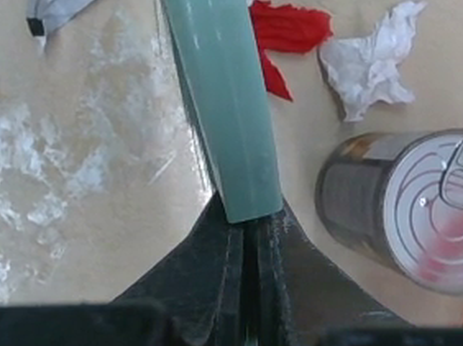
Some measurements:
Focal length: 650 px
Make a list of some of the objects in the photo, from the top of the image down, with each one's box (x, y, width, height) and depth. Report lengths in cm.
- red crumpled paper: [250, 0, 82, 102]; 38.1 cm
- white crumpled paper: [319, 2, 108, 119]; 37.0 cm

